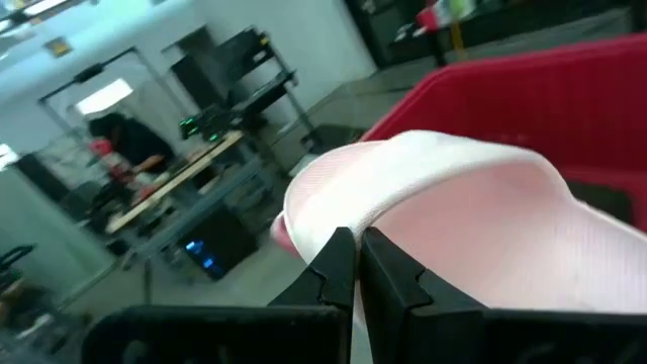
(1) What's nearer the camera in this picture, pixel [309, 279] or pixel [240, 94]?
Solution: pixel [309, 279]
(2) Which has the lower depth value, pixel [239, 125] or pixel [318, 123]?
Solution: pixel [239, 125]
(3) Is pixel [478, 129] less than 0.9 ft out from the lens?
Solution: no
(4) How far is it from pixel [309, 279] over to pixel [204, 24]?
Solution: about 15.9 ft
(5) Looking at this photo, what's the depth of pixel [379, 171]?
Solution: about 0.4 ft
